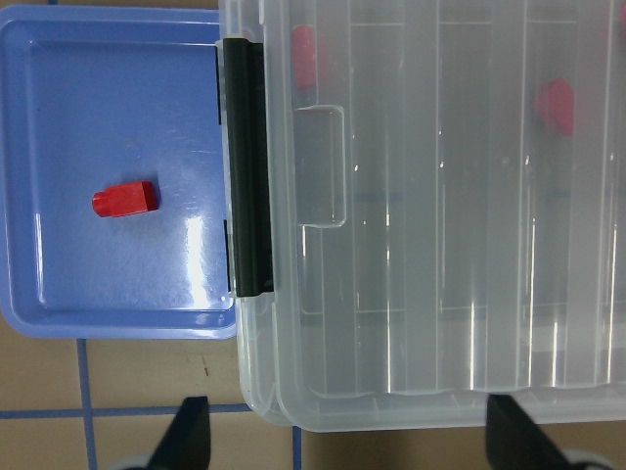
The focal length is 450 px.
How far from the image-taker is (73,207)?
48.7cm

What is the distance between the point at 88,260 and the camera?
49.4 centimetres

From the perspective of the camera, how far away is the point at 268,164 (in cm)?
31.7

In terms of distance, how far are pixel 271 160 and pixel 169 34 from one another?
0.782 feet

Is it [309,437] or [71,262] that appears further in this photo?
[309,437]

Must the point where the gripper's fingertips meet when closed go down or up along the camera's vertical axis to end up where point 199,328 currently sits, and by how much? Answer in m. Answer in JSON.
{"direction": "down", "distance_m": 0.043}

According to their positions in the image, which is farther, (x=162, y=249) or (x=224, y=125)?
(x=162, y=249)

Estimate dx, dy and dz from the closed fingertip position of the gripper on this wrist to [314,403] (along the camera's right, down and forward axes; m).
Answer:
(-0.014, 0.069, 0.179)

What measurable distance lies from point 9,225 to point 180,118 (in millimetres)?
208

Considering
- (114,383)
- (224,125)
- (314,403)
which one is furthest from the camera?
(114,383)

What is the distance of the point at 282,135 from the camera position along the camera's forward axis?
12.51 inches

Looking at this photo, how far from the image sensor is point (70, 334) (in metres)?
0.482

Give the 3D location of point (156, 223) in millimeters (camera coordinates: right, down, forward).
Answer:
(-175, -12, 492)

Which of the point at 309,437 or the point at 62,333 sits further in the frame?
the point at 309,437

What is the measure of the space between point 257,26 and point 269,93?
49 millimetres

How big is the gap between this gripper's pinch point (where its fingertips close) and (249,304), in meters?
0.178

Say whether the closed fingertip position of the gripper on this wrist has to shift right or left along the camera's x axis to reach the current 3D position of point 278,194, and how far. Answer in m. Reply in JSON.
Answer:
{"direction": "left", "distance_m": 0.039}

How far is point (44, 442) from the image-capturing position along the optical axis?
0.520 m

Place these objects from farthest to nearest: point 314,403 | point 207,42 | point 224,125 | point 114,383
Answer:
1. point 114,383
2. point 207,42
3. point 314,403
4. point 224,125

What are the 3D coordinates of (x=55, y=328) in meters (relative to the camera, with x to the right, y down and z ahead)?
(-0.279, 0.100, 0.480)

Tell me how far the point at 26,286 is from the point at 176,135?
0.229 meters

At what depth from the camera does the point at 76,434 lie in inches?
20.47

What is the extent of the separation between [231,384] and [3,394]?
259 millimetres

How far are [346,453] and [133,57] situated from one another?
0.500 m

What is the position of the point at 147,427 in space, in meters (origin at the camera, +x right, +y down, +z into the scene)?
(-0.196, 0.223, 0.522)

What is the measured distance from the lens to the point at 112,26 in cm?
45.1

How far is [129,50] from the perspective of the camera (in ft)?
1.535
